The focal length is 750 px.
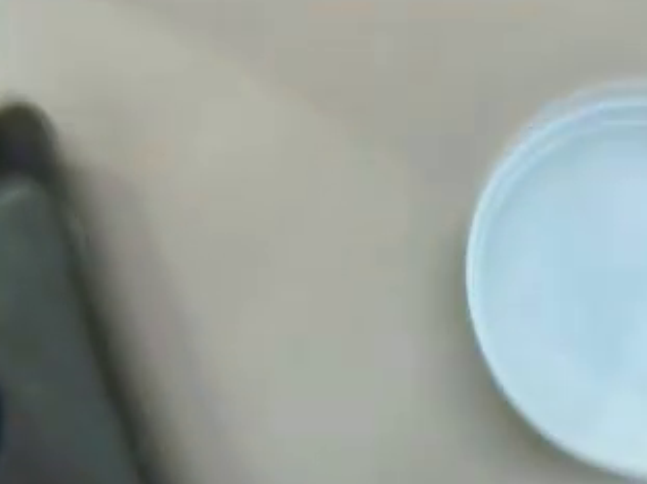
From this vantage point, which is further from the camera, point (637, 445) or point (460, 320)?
point (460, 320)

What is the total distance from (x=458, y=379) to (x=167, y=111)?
0.499 ft

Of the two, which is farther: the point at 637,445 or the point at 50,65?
the point at 50,65

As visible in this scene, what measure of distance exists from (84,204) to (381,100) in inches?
4.74

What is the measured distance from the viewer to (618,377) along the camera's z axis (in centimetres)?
21.6

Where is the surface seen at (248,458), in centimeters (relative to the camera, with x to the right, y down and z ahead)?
(-2.7, 7.2, 24.8)

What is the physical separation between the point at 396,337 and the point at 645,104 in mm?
112

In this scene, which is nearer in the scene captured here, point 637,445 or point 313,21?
point 637,445

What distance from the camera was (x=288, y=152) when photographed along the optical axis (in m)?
0.277

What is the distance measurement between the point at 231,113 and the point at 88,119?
0.062m

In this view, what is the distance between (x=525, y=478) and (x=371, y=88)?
5.94 inches

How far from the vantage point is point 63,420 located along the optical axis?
261 mm

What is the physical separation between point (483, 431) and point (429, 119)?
0.113 m

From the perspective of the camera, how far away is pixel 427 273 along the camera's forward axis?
0.836 ft

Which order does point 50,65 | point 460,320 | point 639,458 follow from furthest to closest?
point 50,65, point 460,320, point 639,458

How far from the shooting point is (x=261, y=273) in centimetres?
26.5

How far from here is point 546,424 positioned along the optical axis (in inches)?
8.21

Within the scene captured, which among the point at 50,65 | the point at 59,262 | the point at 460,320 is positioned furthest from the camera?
the point at 50,65

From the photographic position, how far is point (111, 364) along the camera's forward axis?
0.857 ft

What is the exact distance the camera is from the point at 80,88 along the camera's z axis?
30.4 centimetres

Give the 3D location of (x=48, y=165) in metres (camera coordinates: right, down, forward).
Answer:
(-0.104, -0.031, 0.273)

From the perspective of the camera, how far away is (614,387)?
0.215 m

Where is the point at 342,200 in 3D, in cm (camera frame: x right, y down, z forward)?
(0.6, -1.5, 26.8)
